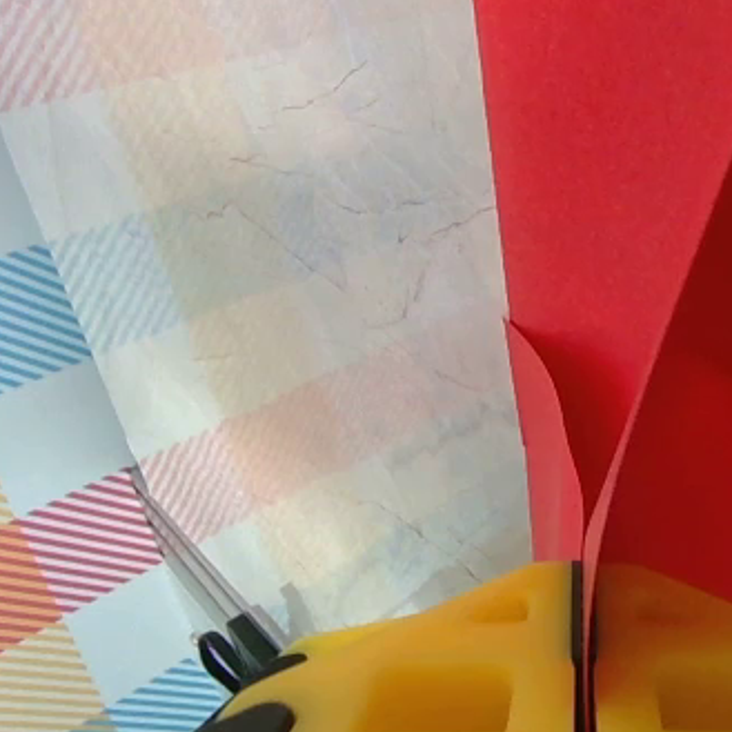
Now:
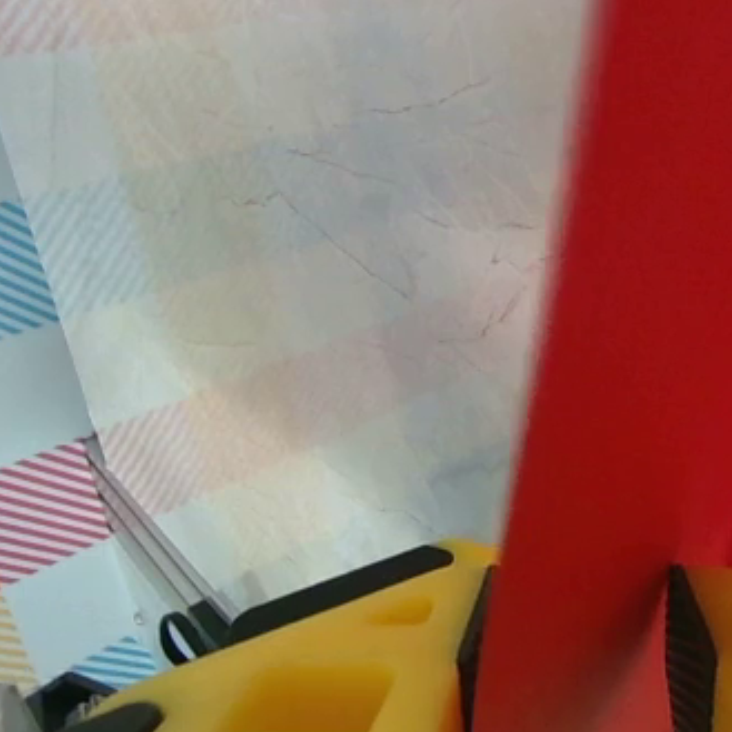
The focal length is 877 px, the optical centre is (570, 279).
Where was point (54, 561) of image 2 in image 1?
[111, 588]
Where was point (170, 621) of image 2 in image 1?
[207, 640]
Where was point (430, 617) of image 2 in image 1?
on the gripper
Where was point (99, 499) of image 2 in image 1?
[148, 526]
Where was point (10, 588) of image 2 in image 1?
[71, 616]
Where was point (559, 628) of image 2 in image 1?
moved
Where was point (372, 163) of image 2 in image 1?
[294, 160]
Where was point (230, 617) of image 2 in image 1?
[267, 630]
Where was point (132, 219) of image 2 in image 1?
[128, 246]
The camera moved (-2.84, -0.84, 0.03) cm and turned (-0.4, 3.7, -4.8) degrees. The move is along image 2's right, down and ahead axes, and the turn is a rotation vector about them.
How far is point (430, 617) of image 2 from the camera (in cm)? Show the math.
Match in image 1: it moves with the camera, so can't triangulate
Depth by eye: about 7.6 cm
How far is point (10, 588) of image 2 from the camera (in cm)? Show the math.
Match in image 1: (71, 616)
Lens distortion: too large to triangulate
Depth by eye: about 59.2 cm
